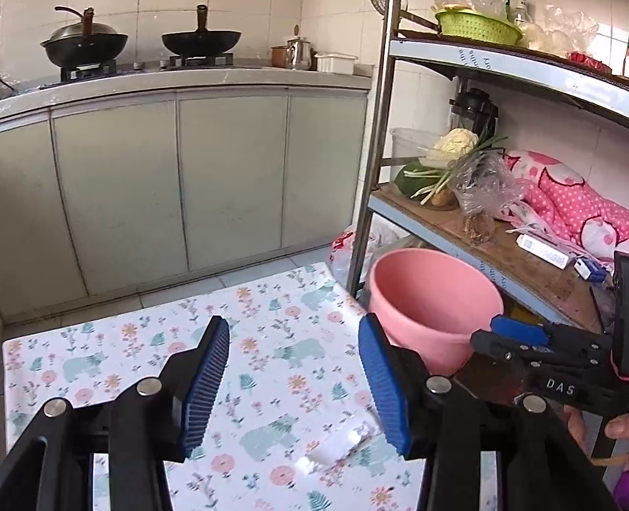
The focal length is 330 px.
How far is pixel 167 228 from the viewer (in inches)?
41.83

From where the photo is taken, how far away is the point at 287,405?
1.133 ft

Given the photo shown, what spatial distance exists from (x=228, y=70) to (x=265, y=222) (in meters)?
0.604

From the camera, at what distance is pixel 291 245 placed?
4.720ft

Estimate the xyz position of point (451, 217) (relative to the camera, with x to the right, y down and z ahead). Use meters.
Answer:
(0.320, -0.086, 0.733)

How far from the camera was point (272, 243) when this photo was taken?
1.372 m

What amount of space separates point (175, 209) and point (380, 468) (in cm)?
100.1

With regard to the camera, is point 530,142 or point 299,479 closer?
point 299,479

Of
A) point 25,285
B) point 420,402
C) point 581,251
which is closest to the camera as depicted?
point 420,402

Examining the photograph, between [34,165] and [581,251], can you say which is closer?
[581,251]

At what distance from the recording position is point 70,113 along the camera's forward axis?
692mm

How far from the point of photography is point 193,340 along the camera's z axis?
406mm

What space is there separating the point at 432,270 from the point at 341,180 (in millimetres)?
893

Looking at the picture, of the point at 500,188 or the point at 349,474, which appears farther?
the point at 500,188

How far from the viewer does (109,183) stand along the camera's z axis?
86.9 centimetres

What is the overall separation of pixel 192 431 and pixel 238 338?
0.362m

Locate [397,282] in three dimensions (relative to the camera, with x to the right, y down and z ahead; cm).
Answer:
(15.2, 4.9, 59.5)

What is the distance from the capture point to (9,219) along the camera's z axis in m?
0.695

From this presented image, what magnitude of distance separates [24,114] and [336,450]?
41.46 inches

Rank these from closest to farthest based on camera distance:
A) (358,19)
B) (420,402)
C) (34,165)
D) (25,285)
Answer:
(420,402)
(34,165)
(25,285)
(358,19)

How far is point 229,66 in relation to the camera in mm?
1040

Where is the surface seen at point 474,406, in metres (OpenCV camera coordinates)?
(0.040, 0.038, 0.071)

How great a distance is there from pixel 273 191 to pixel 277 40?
2.932ft
